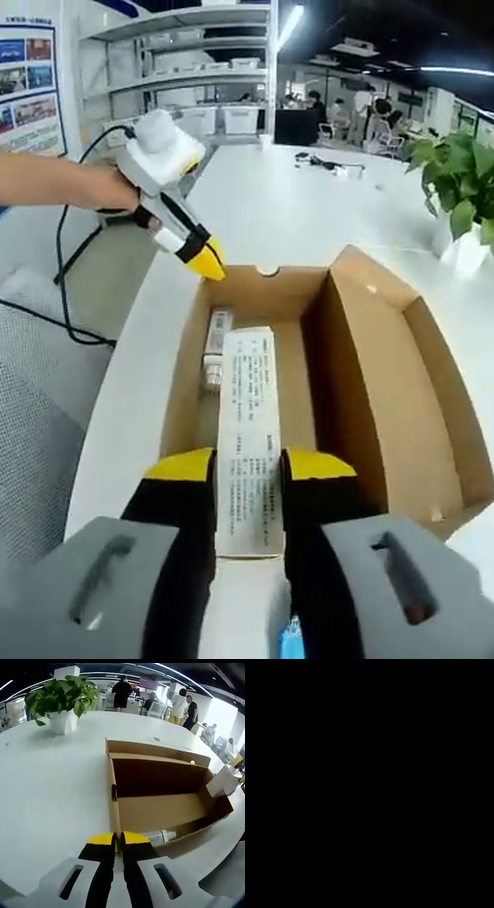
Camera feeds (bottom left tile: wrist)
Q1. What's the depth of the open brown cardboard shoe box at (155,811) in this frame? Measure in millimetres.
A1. Roughly 232 millimetres from the viewpoint.

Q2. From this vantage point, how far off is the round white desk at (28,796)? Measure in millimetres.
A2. Around 199 millimetres.

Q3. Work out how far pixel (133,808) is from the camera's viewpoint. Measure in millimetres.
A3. The camera is 230 millimetres from pixel (133,808).

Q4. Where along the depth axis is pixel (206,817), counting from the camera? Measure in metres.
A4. About 0.230 metres from the camera.

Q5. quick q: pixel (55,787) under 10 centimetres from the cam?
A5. no

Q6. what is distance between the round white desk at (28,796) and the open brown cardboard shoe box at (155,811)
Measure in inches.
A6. Around 12.7 inches, point to point.

